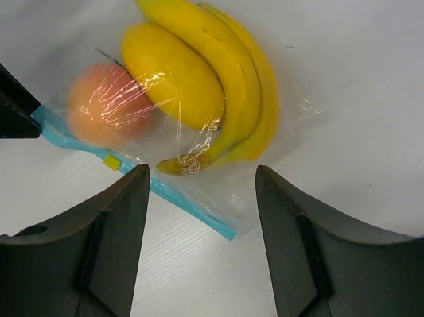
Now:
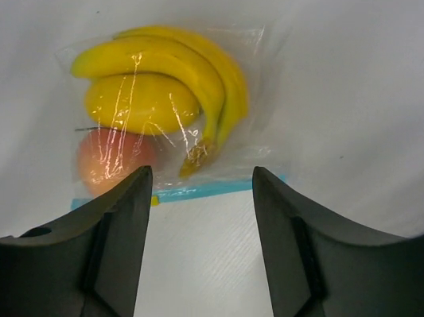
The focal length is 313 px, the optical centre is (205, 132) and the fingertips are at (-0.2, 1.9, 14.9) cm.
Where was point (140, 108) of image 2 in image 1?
[174, 84]
